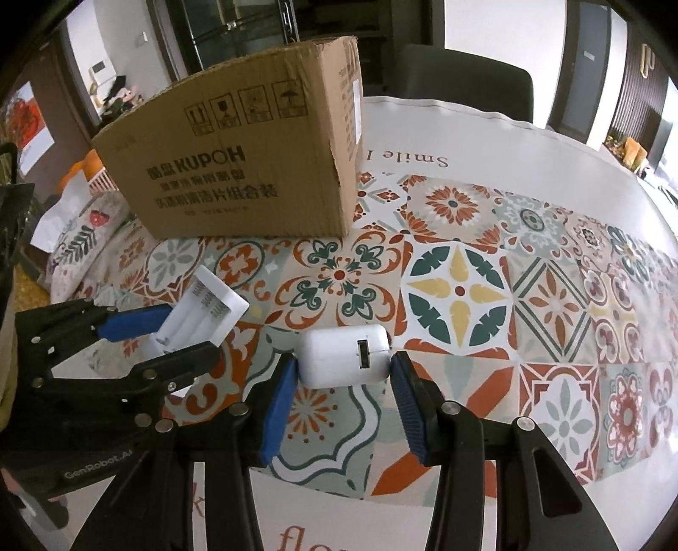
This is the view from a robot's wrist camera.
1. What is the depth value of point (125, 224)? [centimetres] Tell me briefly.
Point (125, 224) is at a depth of 29.5 cm.
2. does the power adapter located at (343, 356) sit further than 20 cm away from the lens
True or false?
False
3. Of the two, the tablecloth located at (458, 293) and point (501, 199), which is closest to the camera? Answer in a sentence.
In this photo, of the tablecloth located at (458, 293) and point (501, 199), the one closer to the camera is the tablecloth located at (458, 293).
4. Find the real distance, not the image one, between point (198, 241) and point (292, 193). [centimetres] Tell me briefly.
Point (198, 241) and point (292, 193) sit about 13.3 cm from each other.
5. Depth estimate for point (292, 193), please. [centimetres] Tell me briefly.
The range from the camera to point (292, 193) is 17.4 cm.
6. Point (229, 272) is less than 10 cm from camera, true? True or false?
False
